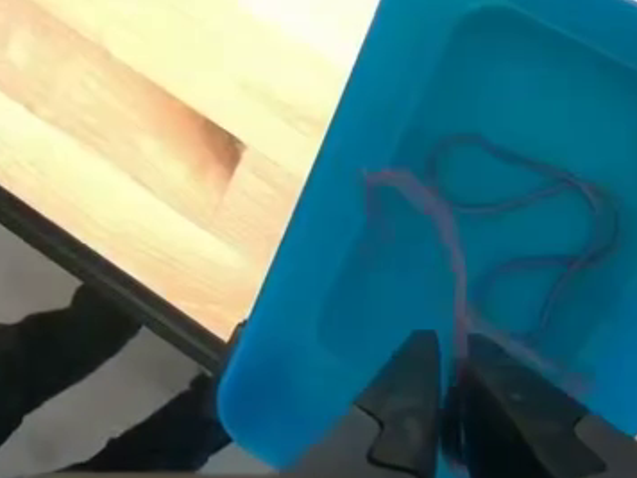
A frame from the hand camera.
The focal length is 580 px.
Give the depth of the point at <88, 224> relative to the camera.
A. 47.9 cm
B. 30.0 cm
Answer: B
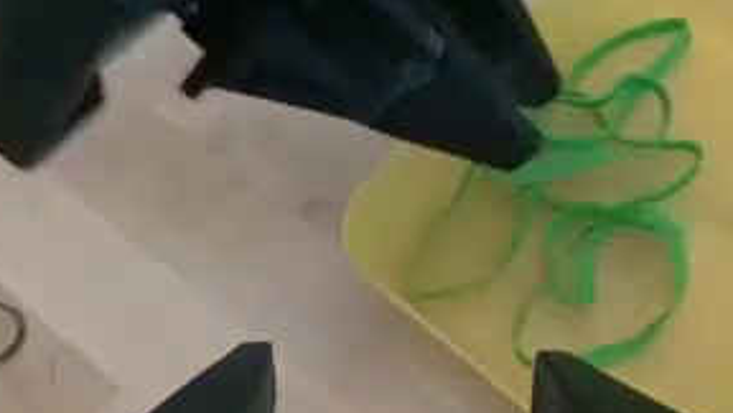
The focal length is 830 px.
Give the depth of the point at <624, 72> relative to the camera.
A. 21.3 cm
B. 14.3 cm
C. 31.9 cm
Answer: C
